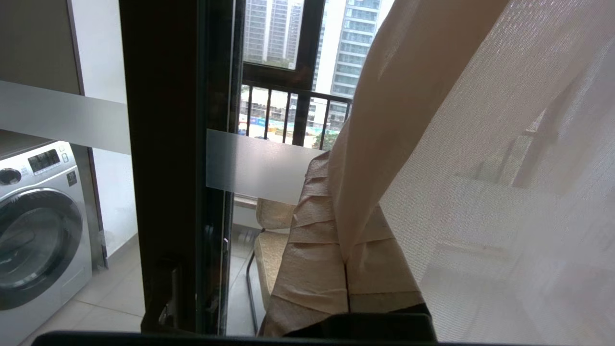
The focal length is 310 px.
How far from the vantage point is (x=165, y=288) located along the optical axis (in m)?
0.41

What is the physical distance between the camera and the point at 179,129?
1.080 feet

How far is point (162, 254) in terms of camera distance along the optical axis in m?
0.40

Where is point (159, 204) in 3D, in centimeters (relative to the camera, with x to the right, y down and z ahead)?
(-17.9, 3.1, 36.9)

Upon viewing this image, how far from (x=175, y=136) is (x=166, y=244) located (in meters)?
0.15

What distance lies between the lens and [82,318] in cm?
139.6

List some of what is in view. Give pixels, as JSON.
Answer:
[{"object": "cream drape", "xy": [379, 119]}]

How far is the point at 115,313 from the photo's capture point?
1.46m

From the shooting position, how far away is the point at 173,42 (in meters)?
0.31

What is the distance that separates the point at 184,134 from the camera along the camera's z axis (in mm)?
330

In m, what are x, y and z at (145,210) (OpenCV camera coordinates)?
(-0.198, 0.038, 0.372)

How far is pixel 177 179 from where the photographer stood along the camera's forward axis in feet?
1.16
